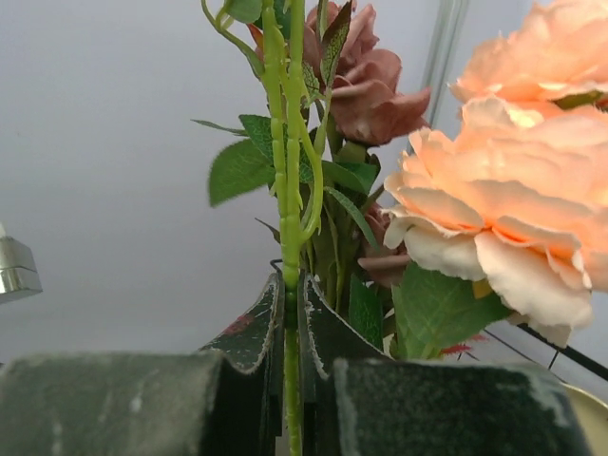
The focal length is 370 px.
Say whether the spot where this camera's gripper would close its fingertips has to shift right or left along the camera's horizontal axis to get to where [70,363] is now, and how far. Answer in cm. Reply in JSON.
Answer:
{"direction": "left", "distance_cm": 1.7}

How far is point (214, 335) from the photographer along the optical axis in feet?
2.00

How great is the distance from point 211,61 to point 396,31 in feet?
0.98

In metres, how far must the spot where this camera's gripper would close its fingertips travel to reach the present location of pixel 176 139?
0.39

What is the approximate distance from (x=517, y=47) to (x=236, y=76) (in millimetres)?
422

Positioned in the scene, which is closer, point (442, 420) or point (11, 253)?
point (442, 420)

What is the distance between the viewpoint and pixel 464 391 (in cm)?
3.2

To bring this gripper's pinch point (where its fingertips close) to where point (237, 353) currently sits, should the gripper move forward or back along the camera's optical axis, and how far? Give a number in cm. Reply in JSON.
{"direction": "back", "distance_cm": 7.4}

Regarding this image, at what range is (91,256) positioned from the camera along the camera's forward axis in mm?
476

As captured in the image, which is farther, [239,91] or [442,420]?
[239,91]

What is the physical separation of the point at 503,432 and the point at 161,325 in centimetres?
59.1

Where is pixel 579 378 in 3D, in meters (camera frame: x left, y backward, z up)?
(-0.350, -0.466, -0.187)

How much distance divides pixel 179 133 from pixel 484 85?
42.1 centimetres

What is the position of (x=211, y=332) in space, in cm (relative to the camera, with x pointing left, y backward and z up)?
(15.1, -60.6, -16.4)

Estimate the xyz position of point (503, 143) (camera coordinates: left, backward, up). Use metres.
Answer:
(-0.052, -0.097, 0.023)

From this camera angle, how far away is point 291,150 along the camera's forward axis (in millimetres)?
118

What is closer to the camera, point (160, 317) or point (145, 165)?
point (145, 165)

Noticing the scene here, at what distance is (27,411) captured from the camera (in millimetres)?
30

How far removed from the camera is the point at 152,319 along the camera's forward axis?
54.8 centimetres

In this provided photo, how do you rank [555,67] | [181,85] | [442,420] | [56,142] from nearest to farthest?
[442,420], [555,67], [56,142], [181,85]

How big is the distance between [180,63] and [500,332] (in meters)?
0.58

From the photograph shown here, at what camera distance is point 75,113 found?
0.41 metres

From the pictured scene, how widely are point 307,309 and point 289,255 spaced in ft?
0.09

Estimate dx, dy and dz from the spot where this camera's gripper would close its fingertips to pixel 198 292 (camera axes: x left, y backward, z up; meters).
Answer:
(0.158, -0.420, -0.073)

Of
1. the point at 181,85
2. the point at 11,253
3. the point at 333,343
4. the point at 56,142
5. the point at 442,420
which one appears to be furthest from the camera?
the point at 181,85

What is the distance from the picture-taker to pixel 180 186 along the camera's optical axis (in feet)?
1.64

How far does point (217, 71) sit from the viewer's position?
1.537 feet
